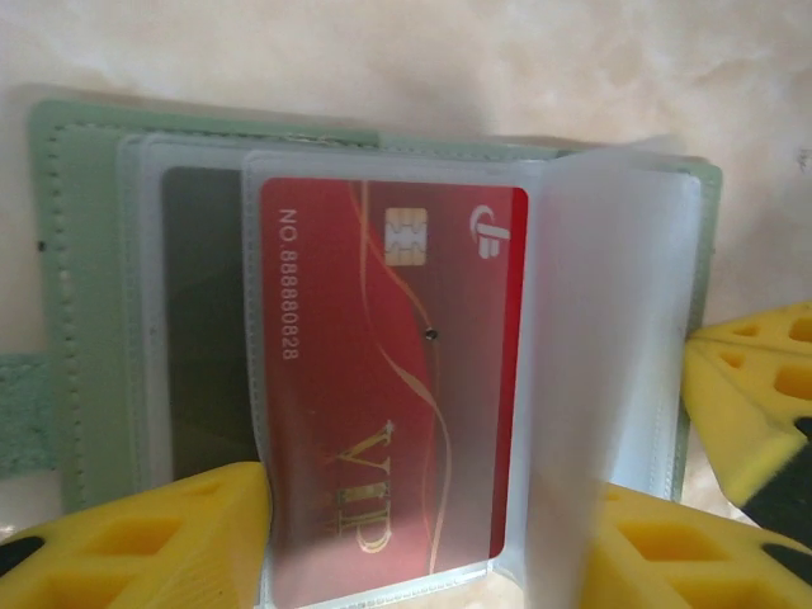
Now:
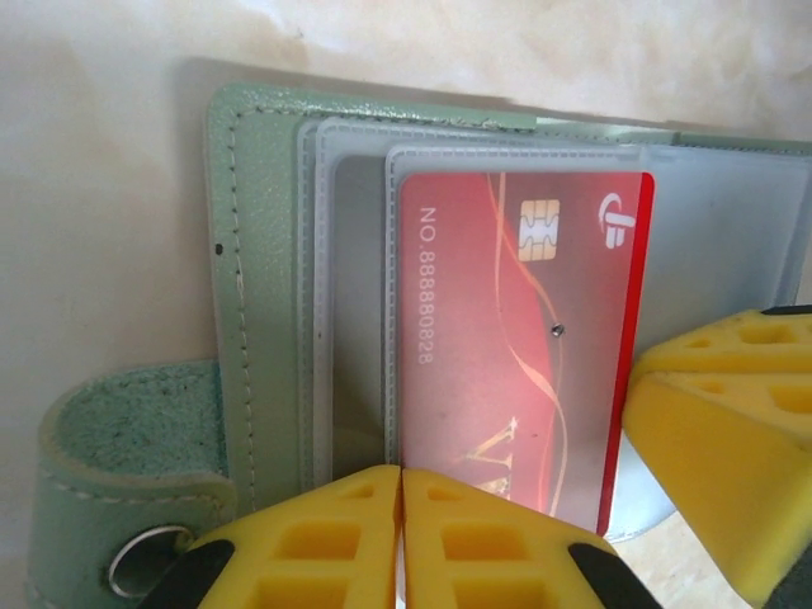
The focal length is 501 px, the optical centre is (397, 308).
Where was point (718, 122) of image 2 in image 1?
[613, 128]
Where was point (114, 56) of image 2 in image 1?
out of view
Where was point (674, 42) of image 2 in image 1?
[547, 55]
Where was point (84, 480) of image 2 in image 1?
out of view
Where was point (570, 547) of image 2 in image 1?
on the gripper
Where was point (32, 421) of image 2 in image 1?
out of view
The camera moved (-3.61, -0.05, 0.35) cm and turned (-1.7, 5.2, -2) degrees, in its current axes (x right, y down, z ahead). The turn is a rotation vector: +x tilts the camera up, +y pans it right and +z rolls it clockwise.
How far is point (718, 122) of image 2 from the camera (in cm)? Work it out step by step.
In image 1: (613, 128)
Lens distortion: small
Corrected for the turn = (613, 128) rotated by (1.7, -5.2, 2) degrees = (569, 124)
Shift in x = 569 - 718 = -149 px
Pixels from centre = 569 - 397 = 172 px
Depth = (focal length × move right - pixels from centre × move ahead) / shift = (501 × (-3.61) - 172 × 0.35) / (-149) = (-1808.61 - 60.2) / (-149) = -1868.81 / (-149) = 12.5 cm
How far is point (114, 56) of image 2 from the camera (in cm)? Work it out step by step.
In image 1: out of view, so can't triangulate
Depth ≈ 6.6 cm
